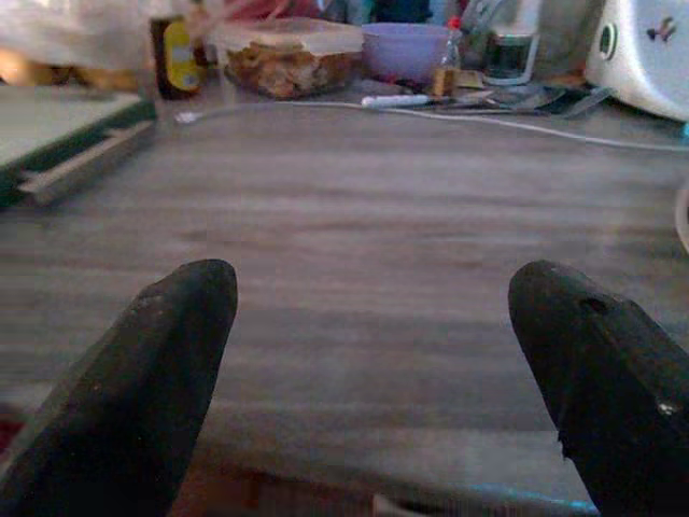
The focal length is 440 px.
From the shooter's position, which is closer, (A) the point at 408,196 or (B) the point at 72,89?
(A) the point at 408,196

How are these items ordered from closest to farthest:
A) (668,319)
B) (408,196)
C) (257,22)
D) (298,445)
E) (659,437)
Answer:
(659,437), (298,445), (668,319), (408,196), (257,22)

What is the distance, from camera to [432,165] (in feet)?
1.070

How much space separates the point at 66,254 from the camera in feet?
0.714

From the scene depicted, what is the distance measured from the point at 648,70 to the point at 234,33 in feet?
1.325

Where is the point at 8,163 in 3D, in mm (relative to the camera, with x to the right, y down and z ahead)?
(-208, -57, 262)

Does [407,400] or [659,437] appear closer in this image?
[659,437]

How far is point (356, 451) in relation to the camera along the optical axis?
13.8 cm

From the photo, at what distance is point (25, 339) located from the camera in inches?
6.71

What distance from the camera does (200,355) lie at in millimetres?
80

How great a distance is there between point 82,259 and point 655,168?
39.4 centimetres

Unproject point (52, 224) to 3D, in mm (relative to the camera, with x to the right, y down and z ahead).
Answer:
(-166, -18, 241)

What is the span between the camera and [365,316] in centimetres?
18.8

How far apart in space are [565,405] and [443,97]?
17.71 inches

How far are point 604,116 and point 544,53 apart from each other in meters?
0.190

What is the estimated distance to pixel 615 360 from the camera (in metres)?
0.066

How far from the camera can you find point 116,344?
0.065 m

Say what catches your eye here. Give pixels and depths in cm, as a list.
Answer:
- bottle (174, 56): 45.2 cm
